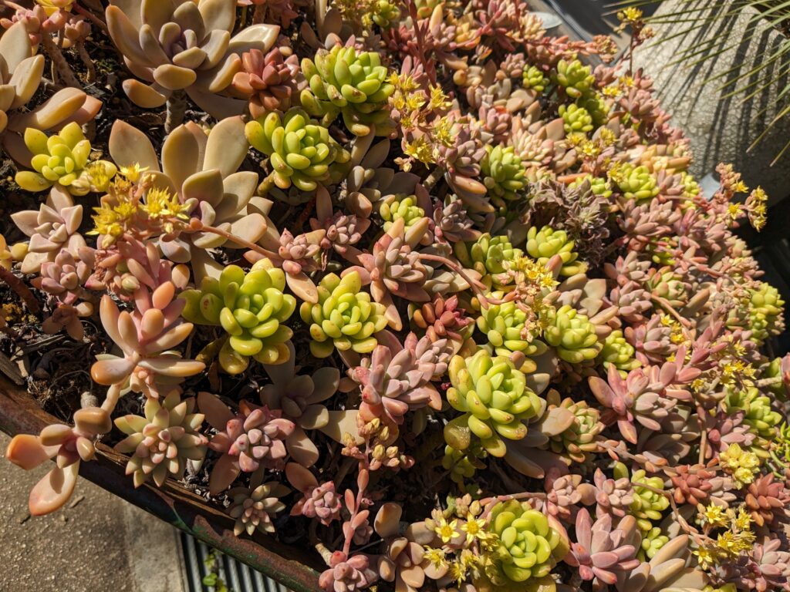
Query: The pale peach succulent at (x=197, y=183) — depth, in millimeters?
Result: 328
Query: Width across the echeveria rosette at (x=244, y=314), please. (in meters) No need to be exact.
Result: 0.05
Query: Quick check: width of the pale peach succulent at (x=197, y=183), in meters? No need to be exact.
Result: 0.08
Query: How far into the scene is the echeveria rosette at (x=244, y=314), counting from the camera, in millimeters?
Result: 309
